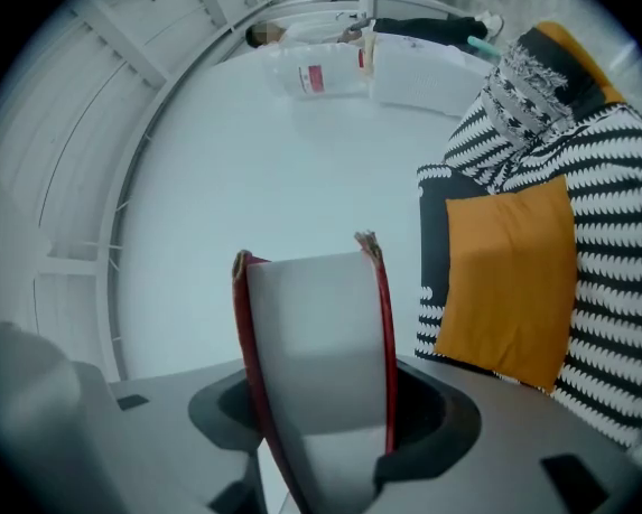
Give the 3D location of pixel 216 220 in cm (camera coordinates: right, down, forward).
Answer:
(-49.8, -18.1, 74.5)

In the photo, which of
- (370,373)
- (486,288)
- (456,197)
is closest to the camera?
(370,373)

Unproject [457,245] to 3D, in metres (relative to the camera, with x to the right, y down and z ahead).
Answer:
(0.406, -0.040, 0.416)

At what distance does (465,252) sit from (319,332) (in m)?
0.51

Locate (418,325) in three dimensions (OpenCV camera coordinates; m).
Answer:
(0.357, 0.249, 0.533)

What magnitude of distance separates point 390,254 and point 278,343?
601mm

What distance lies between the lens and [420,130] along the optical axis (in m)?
0.64

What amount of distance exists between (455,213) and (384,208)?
260 mm

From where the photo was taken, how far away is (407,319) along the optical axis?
0.56 m

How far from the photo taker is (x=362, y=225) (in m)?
0.64

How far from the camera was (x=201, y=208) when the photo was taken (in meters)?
0.77

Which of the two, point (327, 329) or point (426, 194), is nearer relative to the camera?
point (327, 329)

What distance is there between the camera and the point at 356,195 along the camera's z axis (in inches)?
25.71

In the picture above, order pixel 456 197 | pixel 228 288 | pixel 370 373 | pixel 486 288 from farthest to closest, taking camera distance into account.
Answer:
pixel 228 288, pixel 456 197, pixel 486 288, pixel 370 373

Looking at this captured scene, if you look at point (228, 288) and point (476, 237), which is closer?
point (476, 237)

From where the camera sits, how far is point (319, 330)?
0.07 metres

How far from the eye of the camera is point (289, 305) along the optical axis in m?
0.08

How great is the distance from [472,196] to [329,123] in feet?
2.32

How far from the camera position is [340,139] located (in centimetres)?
69.8

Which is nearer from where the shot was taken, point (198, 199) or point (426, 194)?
point (426, 194)

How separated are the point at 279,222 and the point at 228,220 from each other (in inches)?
10.38

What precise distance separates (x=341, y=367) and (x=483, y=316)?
0.48m

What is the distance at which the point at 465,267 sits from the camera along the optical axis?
37.5 centimetres
